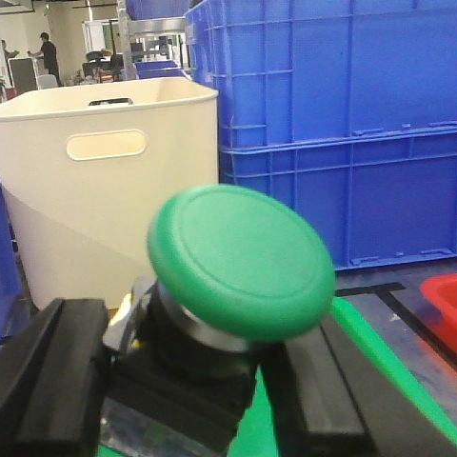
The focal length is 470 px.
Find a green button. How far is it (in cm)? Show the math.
Position in the image: (235, 256)
Opposite edges: (160, 209), (324, 314)
Apparent size = sqrt((324 - 160)**2 + (314 - 209)**2) = 195 px
True size ~ 3.6 cm
Distance from the camera = focal length * true size / apparent size = 470 * 3.6 / 195 = 8.7 cm
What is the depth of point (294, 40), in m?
0.49
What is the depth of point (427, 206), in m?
0.56
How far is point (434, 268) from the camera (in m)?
0.57
